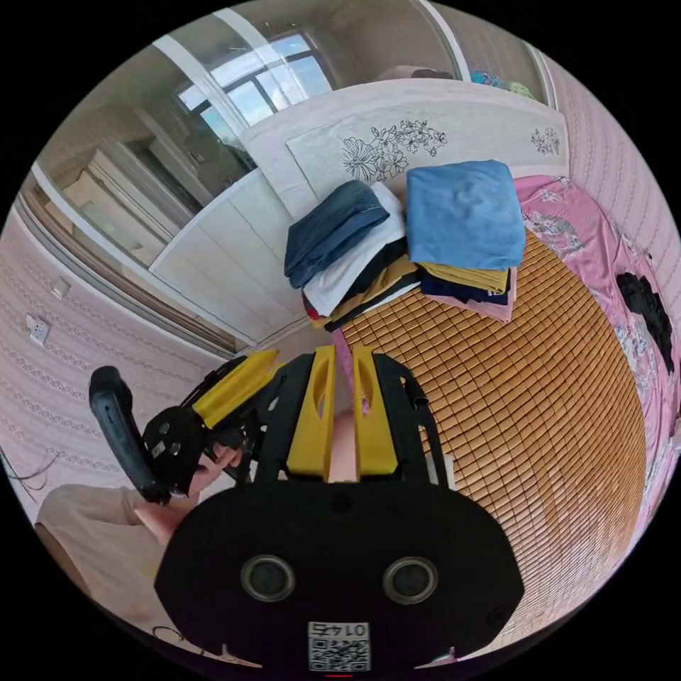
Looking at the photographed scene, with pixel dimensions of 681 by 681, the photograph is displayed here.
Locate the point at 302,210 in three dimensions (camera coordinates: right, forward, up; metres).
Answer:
(-0.154, 0.654, 0.528)

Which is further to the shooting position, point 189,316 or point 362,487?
point 189,316

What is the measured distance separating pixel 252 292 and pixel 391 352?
3.123 ft

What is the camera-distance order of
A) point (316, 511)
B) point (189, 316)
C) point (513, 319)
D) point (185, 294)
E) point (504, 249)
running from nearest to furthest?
point (316, 511) < point (504, 249) < point (513, 319) < point (185, 294) < point (189, 316)

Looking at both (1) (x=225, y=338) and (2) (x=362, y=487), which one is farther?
(1) (x=225, y=338)

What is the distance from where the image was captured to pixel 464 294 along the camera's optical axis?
1.490 feet

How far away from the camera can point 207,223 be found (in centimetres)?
67.9

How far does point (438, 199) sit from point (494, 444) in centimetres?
59.6

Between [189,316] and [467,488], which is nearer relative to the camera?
[467,488]

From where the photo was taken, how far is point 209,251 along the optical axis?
2.638 feet

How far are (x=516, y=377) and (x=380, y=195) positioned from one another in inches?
23.84

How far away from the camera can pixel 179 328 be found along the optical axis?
1.164m

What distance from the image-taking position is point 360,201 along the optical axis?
15.57 inches

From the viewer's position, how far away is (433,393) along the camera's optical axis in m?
0.478

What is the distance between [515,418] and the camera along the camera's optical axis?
370 mm

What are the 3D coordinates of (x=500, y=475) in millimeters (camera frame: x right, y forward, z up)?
(384, 328, -310)

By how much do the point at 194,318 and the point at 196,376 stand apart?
466 mm

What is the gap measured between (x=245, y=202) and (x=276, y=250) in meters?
0.301

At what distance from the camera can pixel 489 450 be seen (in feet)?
1.199

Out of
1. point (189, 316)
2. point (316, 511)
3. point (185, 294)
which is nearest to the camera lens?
point (316, 511)

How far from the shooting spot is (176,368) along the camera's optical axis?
1.070 m

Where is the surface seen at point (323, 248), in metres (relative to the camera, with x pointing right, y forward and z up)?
(-0.047, 0.446, 0.239)

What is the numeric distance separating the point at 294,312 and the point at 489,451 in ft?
4.361
